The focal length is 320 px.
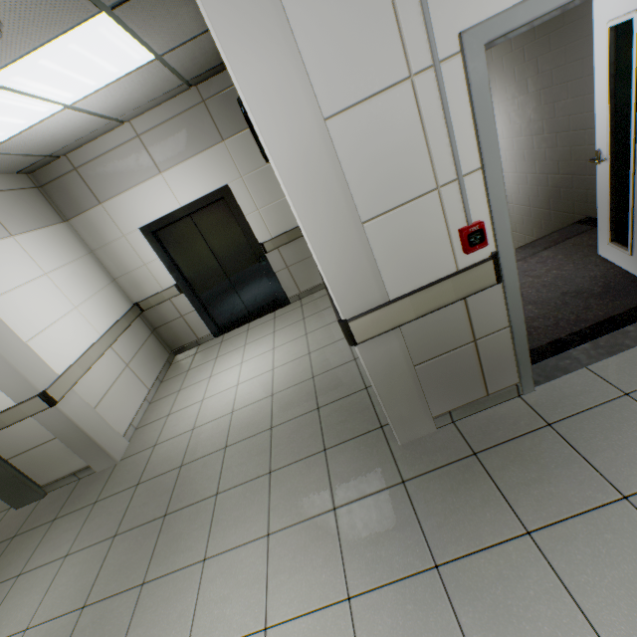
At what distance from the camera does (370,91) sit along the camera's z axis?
141 cm

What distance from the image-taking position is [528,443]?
1997 millimetres

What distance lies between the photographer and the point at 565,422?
79.0 inches

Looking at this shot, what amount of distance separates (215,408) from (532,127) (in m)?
5.36

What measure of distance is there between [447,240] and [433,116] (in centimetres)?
60

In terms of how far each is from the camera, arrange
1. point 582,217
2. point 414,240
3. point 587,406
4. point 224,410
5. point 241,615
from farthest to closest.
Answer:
point 582,217 → point 224,410 → point 587,406 → point 241,615 → point 414,240

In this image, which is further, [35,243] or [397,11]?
[35,243]

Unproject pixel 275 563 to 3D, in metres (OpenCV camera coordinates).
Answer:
(-0.27, 1.56, 2.02)

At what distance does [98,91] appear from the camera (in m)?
3.05

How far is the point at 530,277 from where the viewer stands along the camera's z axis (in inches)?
133

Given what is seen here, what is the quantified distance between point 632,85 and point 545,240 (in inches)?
74.6

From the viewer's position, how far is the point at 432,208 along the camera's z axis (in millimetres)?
1666

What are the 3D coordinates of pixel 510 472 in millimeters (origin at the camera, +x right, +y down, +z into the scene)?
(1144, 918, 1902)

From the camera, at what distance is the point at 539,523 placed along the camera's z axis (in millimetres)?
1646

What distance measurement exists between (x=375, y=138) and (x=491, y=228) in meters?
0.80

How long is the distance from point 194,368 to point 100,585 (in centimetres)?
285

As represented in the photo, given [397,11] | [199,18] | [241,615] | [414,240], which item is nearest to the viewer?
[397,11]

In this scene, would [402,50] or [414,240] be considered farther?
[414,240]

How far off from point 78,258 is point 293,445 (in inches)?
161

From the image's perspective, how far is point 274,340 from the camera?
4.64m

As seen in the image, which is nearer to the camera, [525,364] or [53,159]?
[525,364]

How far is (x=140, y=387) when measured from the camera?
15.0ft

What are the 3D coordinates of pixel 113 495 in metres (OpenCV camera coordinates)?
(-2.08, 1.80, 3.24)
